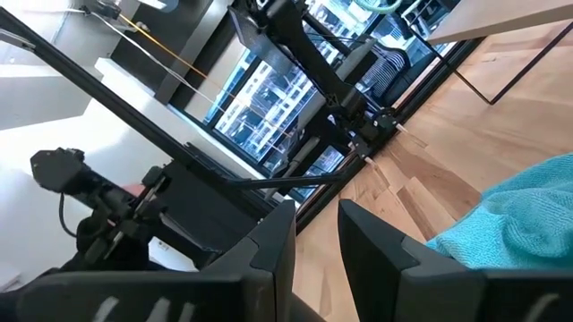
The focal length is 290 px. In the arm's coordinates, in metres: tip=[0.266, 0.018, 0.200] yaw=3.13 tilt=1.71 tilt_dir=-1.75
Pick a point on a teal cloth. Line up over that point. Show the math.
Teal cloth: at (512, 233)
Spot straight below the gripper: below the picture
Offset right in the picture ≈ 0.064 m
Offset up in the picture ≈ 0.109 m
Picture right, in the arm's axes = (cos(yaw), sin(yaw)) = (cos(3.13), sin(3.13)) = (-1.000, 0.012)
Picture up, in the arm's axes = (-sin(yaw), cos(yaw)) = (-0.012, -1.000)
Move = offset right × picture right + offset up × picture up = 0.064 × (-1.000, 0.012) + 0.109 × (-0.012, -1.000) = (-0.065, -0.108) m
Target = tip + move = (0.266, 0.018) + (-0.065, -0.108) = (0.201, -0.090) m
Distance to move = √((-0.065)² + (-0.108)²) = 0.126 m
Lined up before the move (within 0.02 m)? 0.126 ≥ 0.02, so no
